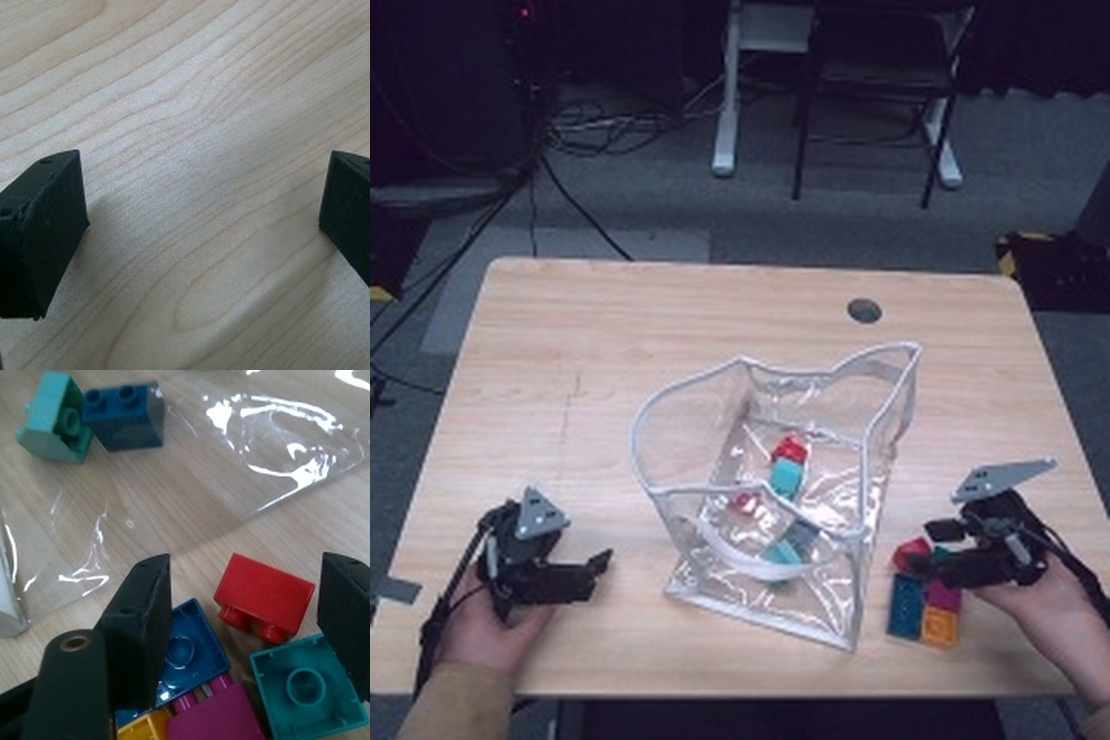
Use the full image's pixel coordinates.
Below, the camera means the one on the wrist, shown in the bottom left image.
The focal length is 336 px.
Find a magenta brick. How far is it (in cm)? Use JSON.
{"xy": [216, 717], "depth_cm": 12.0}
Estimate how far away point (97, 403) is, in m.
0.154
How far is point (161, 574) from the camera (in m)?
0.090
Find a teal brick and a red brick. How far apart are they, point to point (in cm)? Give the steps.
Teal brick: pixel (304, 694), depth ≈ 12.0 cm
Red brick: pixel (265, 594), depth ≈ 11.8 cm
Offset across the image ≈ 3.9 cm
Depth offset = 12.0 − 11.8 = 0.2 cm
Distance = √(offset across the image² + depth offset²) = √(3.9² + 0.2²) = 3.9 cm
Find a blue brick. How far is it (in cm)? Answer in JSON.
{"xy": [193, 651], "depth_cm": 13.3}
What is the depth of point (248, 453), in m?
0.171
